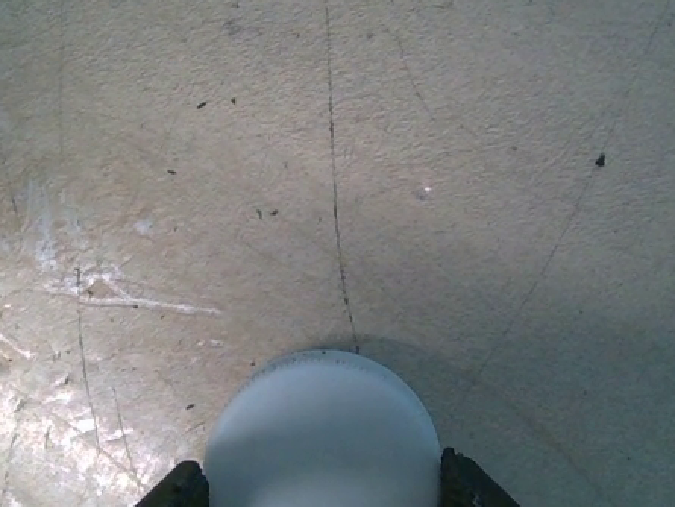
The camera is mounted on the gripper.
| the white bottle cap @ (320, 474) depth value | 90 millimeters. |
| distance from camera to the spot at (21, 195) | 106 millimeters. |
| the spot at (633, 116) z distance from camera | 104 millimeters. |
